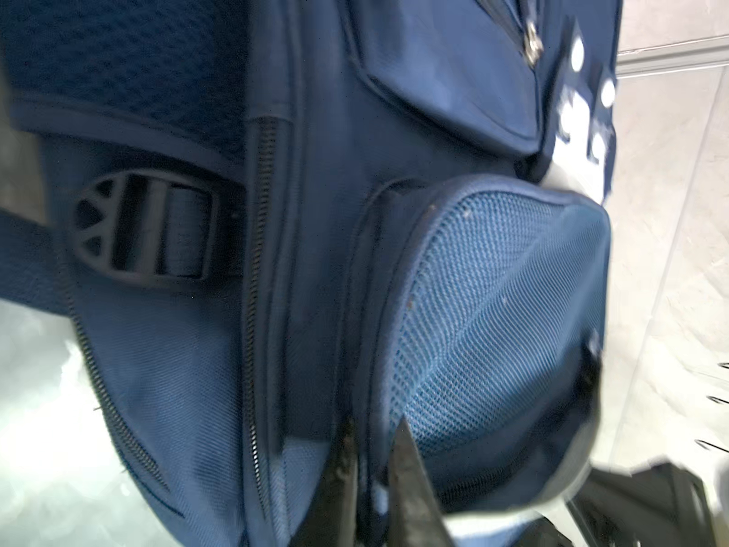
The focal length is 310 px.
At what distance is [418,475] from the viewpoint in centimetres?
7.3

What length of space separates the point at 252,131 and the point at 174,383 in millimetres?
75

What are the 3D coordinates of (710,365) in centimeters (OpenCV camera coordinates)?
(64.0, 15.9, 55.2)

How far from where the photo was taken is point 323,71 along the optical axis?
80 mm

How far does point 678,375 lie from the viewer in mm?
584

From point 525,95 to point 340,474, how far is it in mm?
161

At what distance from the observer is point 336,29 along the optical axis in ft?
0.265

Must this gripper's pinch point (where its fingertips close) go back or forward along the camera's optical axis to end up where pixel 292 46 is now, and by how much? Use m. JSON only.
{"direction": "back", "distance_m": 0.020}

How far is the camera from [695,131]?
0.547 meters

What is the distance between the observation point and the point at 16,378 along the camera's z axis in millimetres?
111

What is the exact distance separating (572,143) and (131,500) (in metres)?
0.284

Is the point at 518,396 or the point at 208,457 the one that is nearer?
the point at 208,457

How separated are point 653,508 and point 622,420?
581 mm

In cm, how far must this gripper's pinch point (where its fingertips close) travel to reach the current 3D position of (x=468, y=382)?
3.9

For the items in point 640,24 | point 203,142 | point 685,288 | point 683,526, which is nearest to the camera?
point 203,142

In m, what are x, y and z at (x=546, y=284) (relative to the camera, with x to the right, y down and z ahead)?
(0.082, 0.004, 0.135)

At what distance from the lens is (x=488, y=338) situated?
0.113 metres

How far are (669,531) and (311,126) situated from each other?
0.315 m

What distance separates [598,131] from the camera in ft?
0.647

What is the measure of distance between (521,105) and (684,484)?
0.888 ft

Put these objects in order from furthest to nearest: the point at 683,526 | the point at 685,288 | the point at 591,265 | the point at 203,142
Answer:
the point at 685,288
the point at 683,526
the point at 591,265
the point at 203,142

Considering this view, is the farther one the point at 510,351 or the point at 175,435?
the point at 510,351

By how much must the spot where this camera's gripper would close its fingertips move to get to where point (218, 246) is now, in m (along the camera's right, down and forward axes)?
(-0.049, -0.055, 0.003)

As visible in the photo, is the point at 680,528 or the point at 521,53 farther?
the point at 680,528

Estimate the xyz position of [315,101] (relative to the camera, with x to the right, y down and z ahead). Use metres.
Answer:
(-0.013, -0.043, 0.080)

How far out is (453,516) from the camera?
0.337 feet

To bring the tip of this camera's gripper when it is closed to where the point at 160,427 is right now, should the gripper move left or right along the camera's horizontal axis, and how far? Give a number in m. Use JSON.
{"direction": "left", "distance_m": 0.065}
